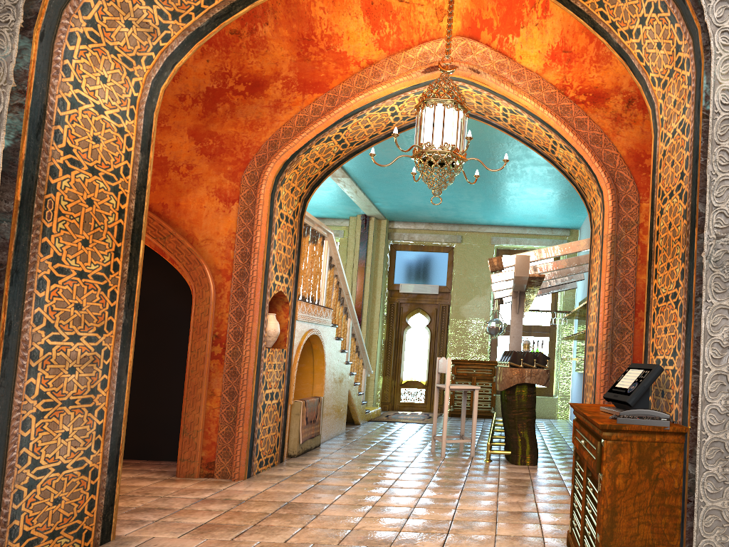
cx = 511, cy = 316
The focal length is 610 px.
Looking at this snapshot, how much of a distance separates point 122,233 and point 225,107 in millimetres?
2973

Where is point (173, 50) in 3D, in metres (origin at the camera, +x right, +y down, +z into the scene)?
(-2.39, -1.86, 4.24)

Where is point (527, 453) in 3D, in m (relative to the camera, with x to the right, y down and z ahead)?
(0.24, 1.75, 7.78)

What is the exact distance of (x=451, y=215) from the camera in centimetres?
1339

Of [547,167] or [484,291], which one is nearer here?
[547,167]

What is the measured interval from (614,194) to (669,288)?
2.93 m

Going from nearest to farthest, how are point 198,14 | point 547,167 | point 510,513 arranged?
point 198,14 → point 510,513 → point 547,167

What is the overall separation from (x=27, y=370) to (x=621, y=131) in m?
5.44

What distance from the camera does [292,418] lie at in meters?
7.63

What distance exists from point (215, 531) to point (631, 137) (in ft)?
17.3

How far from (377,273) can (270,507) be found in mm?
9130

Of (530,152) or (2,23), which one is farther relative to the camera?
(530,152)

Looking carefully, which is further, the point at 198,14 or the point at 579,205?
the point at 579,205

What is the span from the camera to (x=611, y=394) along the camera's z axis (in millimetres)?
3842

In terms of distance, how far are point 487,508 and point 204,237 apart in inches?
161

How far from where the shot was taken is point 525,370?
24.8 ft

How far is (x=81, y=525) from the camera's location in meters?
3.83

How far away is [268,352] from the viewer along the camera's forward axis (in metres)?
6.65

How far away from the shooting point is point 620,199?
642cm

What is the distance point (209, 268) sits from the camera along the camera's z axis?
6.36 metres

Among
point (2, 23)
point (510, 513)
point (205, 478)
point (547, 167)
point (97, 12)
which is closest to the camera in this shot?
point (2, 23)

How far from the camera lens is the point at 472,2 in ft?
20.3

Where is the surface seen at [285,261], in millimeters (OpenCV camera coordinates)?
(-2614, -637, 6996)
